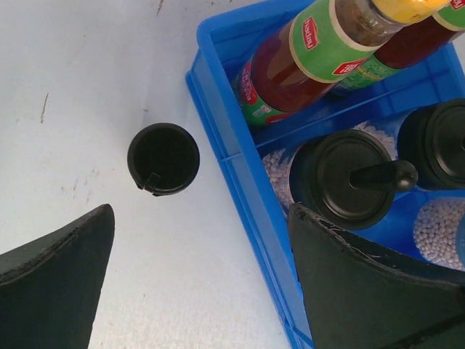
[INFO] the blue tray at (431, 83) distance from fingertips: 246mm
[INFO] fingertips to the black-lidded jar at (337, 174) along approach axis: 36mm
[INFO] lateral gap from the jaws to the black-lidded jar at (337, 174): 81mm right
